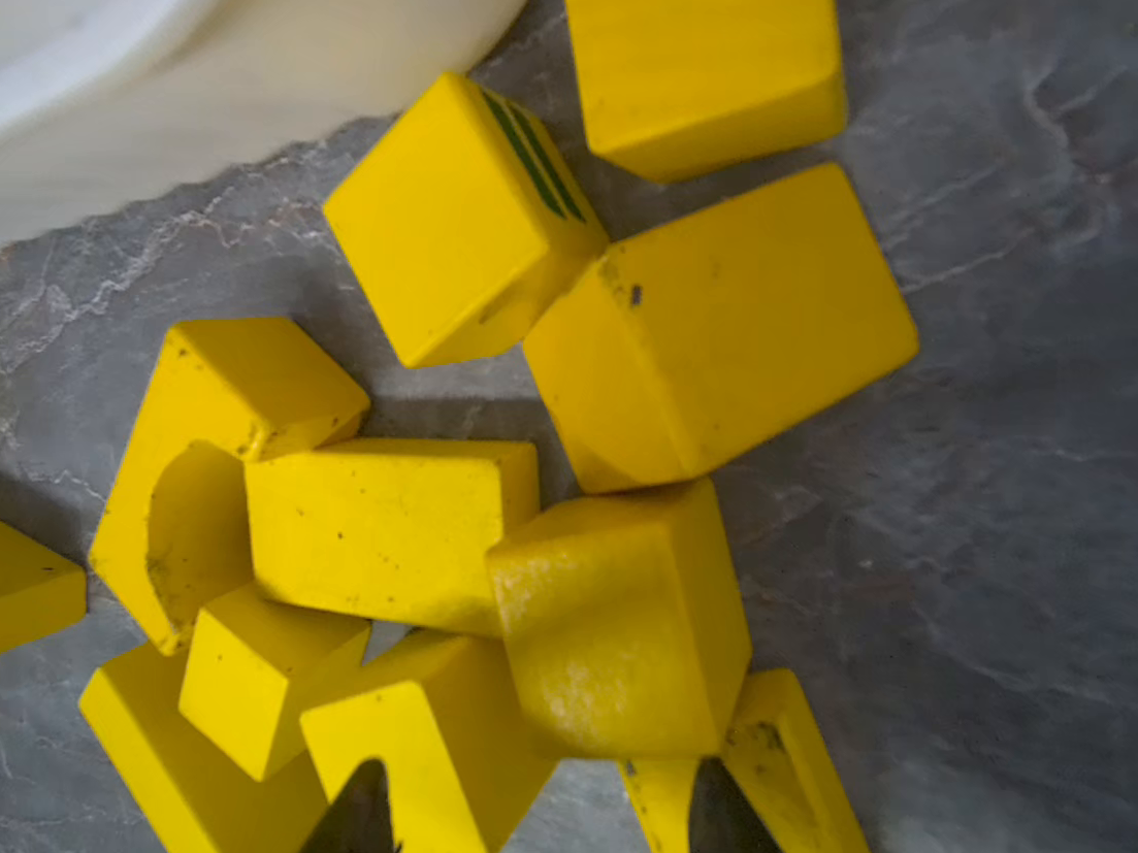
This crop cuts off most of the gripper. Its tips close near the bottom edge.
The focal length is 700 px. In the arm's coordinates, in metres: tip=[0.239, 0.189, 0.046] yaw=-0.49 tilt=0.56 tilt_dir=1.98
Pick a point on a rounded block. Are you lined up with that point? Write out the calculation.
Rounded block: at (617, 625)
Going straight down, the gripper lands at: (557, 775)
Offset right in the picture ≈ 0.009 m
Offset up in the picture ≈ 0.023 m
Picture right, in the arm's axes = (cos(yaw), sin(yaw)) = (cos(-0.49), sin(-0.49)) = (0.882, -0.471)
Picture up, in the arm's axes = (-sin(yaw), cos(yaw)) = (0.471, 0.882)
Move = offset right * picture right + offset up * picture up = 0.009 * (0.882, -0.471) + 0.023 * (0.471, 0.882) = (0.019, 0.016) m
Goal = tip + move = (0.239, 0.189) + (0.019, 0.016) = (0.258, 0.205) m
Distance to move = sqrt(0.019^2 + 0.016^2) = 0.025 m
Lined up (within 0.02 m)? 0.025 >= 0.02, so no
